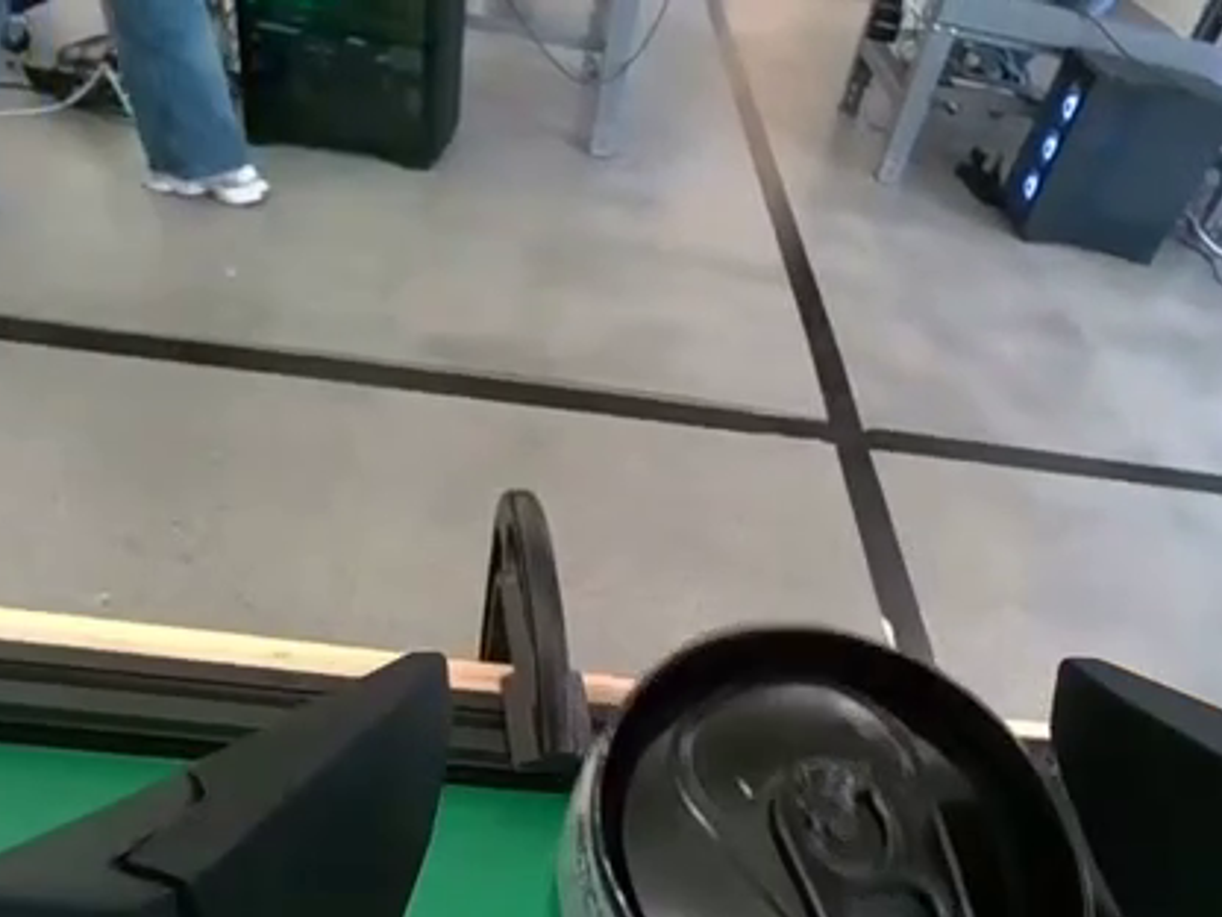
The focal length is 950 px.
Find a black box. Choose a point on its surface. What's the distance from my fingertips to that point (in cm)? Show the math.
Where the fingertips would meet: pixel (762, 692), depth ≈ 10.9 cm
Black box: pixel (1117, 151), depth ≈ 283.2 cm
Ahead = object depth - fingertip depth = 283.2 - 10.9 = 272.3 cm
Right of the fingertips ≈ 133.8 cm
Down from the fingertips ≈ -116.2 cm
Distance = sqrt(ahead^2 + right^2 + down^2) = sqrt(272.3^2 + 133.8^2 + (-116.2)^2) = 324.9 cm
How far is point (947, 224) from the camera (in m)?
2.901
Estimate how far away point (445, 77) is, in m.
2.344
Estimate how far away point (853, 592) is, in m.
1.547
